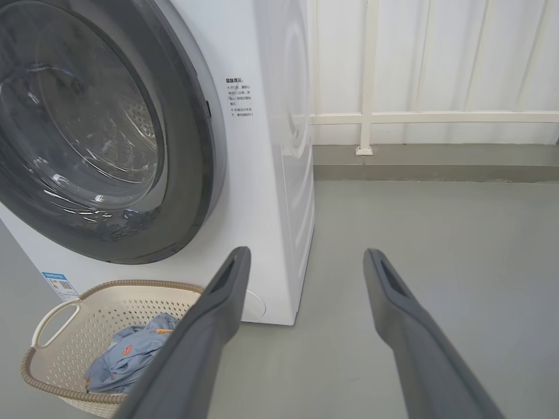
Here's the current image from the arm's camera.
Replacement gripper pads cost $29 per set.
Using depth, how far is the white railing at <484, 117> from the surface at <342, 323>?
~94.4 centimeters
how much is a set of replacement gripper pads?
A set costs $29.
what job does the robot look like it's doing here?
Probably handling laundry.
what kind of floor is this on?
It's a smooth, plain grey floor.
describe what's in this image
A white front-loading washing machine with a dark round door stands on a grey floor, with a cream basket holding blue fabric in front of it and two grey gripper fingers in the foreground.
